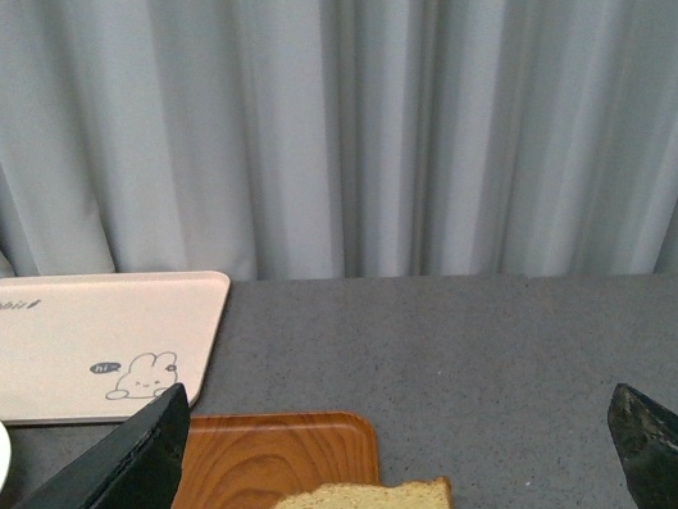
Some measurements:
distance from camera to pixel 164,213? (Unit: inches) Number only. 26.0
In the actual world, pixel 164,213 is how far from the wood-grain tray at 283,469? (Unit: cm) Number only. 37.6
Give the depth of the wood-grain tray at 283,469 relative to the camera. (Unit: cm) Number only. 42.5
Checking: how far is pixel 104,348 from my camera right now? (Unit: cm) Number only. 57.5
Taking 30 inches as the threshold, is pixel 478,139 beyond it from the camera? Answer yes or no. No
